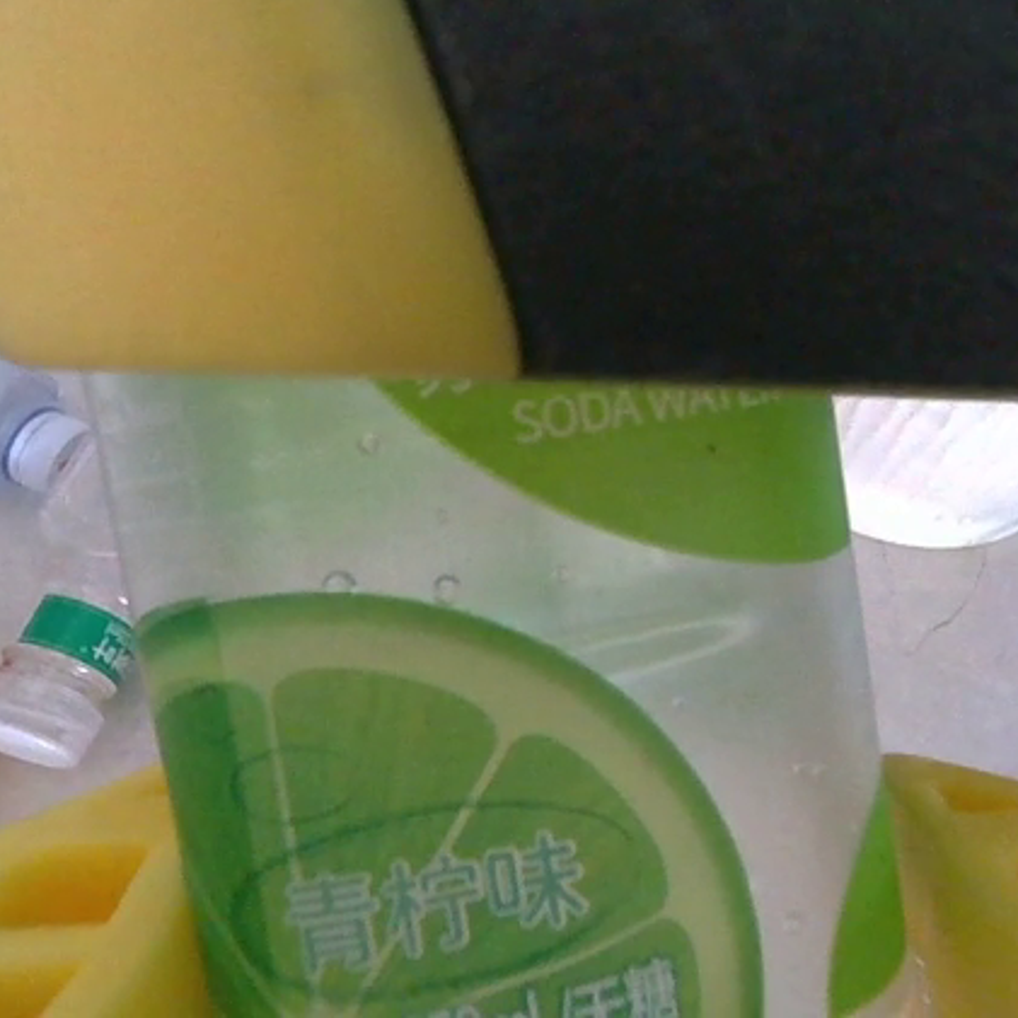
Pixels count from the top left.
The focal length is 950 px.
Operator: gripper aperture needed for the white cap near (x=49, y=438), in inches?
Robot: 0.9
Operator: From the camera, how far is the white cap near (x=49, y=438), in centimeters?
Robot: 36.7
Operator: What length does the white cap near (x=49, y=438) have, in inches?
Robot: 1.3
